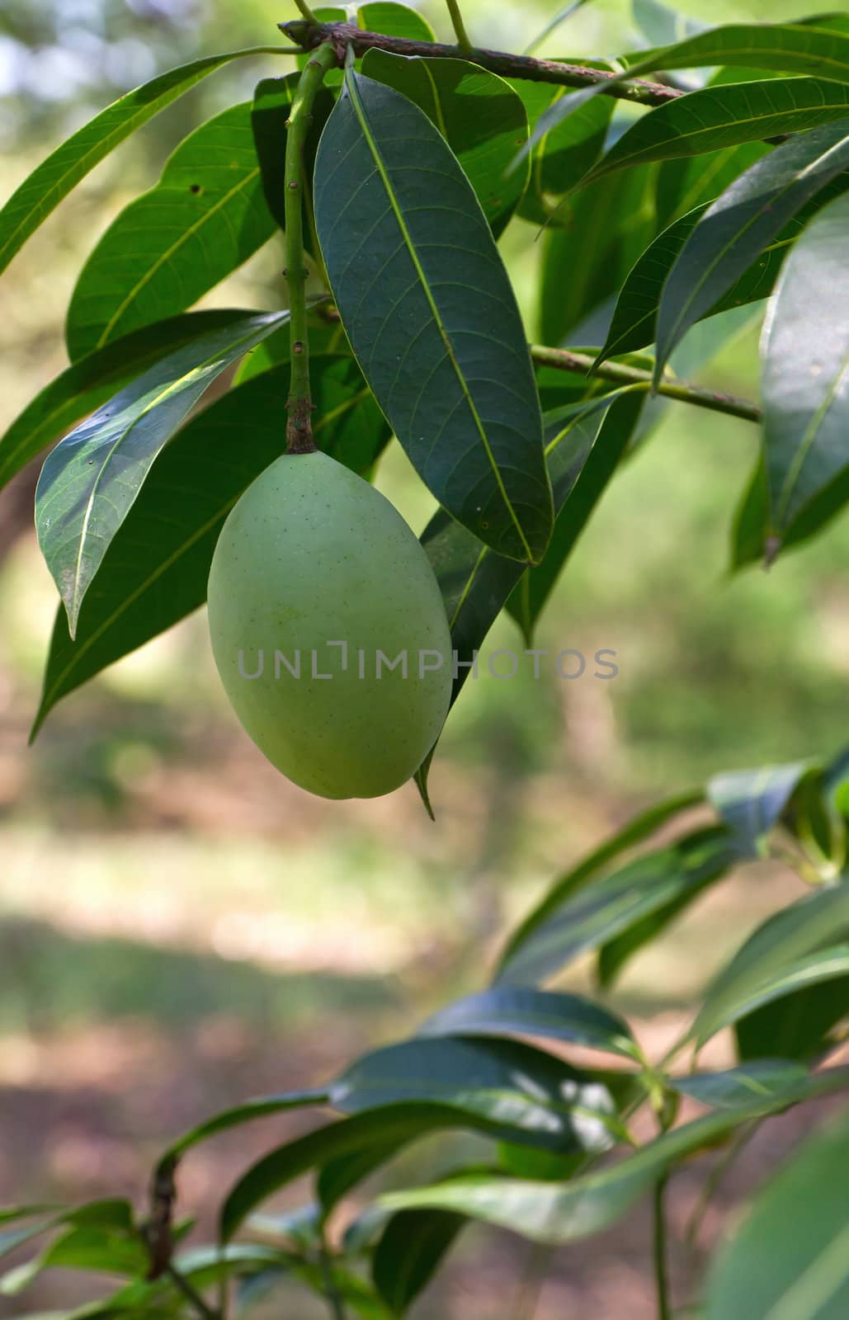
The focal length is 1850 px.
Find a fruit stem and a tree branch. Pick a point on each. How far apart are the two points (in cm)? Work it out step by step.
Fruit stem: at (296, 248), depth ≈ 49.3 cm
Tree branch: at (475, 54), depth ≈ 53.6 cm
Offset in the image plane ≈ 8.2 cm
Depth offset = 53.6 - 49.3 = 4.3 cm
Total distance = √(offset in the image plane² + depth offset²) = √(8.2² + 4.3²) = 9.3 cm
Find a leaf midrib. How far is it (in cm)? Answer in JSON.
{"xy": [428, 294], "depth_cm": 47.5}
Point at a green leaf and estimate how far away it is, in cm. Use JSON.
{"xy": [431, 317], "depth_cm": 47.3}
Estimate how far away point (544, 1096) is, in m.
0.69
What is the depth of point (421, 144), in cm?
49.0
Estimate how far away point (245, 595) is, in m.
0.49
